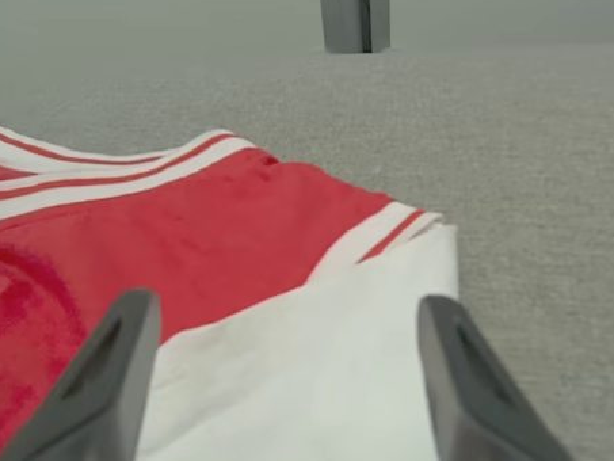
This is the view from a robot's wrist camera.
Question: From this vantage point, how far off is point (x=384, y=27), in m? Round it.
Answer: It's 0.64 m away.

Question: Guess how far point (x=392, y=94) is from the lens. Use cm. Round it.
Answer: Somewhere near 30 cm.

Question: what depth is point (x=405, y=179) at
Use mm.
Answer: It's roughly 236 mm from the lens.

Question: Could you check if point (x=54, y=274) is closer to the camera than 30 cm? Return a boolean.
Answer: true

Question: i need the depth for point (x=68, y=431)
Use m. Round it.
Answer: 0.08 m.

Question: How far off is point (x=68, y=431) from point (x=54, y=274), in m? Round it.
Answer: They're about 0.12 m apart.

